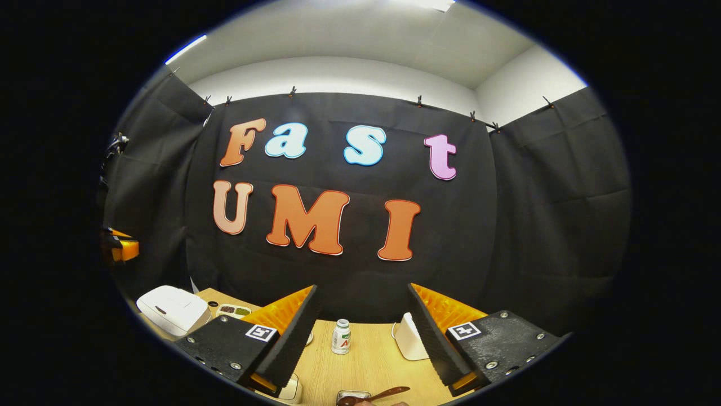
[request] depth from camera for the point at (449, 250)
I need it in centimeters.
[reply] 78.8 centimeters
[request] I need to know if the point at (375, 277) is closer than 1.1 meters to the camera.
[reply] yes
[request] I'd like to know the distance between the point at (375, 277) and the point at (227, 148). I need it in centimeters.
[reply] 120.0 centimeters
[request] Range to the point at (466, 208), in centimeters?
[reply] 80.9 centimeters
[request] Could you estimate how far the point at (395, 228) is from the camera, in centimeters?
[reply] 80.4 centimeters
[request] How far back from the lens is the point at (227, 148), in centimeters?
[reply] 83.7 centimeters
